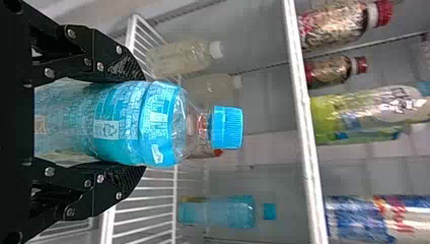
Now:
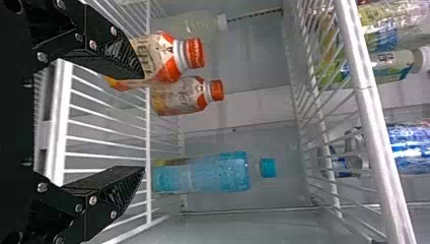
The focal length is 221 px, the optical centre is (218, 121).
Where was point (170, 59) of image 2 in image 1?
hidden
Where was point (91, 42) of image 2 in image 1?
moved
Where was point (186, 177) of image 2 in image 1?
[202, 213]
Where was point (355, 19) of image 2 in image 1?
[307, 124]
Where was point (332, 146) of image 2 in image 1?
hidden
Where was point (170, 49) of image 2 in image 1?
hidden
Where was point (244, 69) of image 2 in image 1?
[262, 113]
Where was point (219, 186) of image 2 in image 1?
[228, 224]
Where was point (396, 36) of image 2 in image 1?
[358, 122]
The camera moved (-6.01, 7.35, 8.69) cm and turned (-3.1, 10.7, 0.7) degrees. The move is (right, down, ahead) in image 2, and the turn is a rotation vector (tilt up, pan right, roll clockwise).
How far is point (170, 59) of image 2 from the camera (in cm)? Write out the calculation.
Same point in image 1: hidden, so can't triangulate
Estimated depth ≈ 26.4 cm
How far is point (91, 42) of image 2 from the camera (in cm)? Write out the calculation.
Same point in image 1: it moved, so can't triangulate
Estimated depth ≈ 12.7 cm
